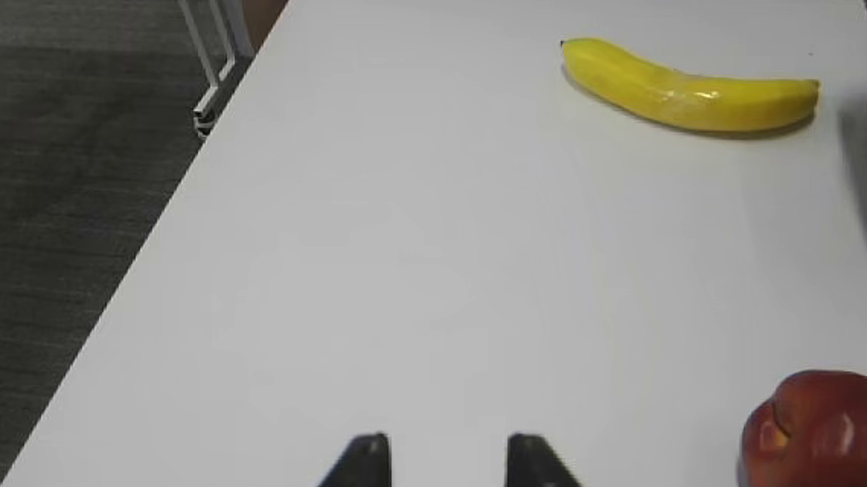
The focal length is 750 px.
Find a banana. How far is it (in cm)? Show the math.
Position in the image: (691, 87)
Edge pixels: (563, 70), (810, 117)
Size in the image = sqrt((810 - 563)**2 + (117 - 70)**2) = 251 px
Physical size ~ 15.8 cm
Depth = focal length * physical size / size in the image = 750 * 15.8 / 251 = 47.2 cm
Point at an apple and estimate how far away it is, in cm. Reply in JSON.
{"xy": [832, 451], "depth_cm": 27.7}
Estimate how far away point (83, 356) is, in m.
0.416
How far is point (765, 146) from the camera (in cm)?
46.5
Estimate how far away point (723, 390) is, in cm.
36.2
